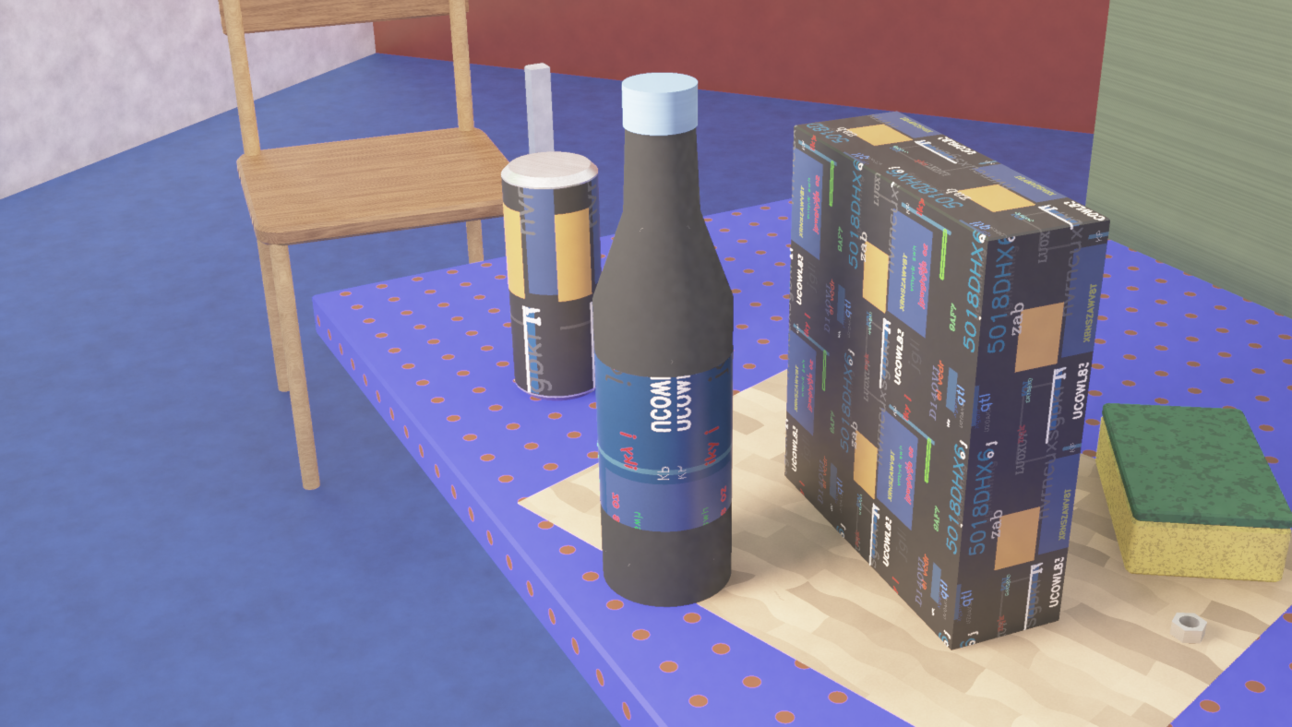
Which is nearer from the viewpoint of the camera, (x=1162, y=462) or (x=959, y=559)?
(x=959, y=559)

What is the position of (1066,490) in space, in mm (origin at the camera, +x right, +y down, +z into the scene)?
(175, 53, 607)

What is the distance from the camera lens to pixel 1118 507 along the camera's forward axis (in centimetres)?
69.1

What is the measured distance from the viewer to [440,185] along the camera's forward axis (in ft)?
7.778

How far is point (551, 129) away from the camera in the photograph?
3655 millimetres

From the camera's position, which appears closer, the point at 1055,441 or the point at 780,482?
the point at 1055,441

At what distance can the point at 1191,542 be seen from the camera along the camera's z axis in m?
0.656

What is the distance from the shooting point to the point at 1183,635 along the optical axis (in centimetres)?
62.1

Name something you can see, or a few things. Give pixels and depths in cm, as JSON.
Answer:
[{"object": "box", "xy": [939, 366], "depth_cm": 58.7}, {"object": "can", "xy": [552, 271], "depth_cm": 79.7}]

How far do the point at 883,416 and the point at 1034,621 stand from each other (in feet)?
0.359

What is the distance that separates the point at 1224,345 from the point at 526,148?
3.285 m

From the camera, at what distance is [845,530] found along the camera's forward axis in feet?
2.286

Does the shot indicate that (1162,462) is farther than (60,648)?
No

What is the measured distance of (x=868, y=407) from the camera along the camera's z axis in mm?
652

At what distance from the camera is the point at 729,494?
2.134 ft

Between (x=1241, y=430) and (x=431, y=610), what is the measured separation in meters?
1.542

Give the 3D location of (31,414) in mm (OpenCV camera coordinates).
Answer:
(-1123, 94, 2670)

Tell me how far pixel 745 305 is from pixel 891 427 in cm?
32.7
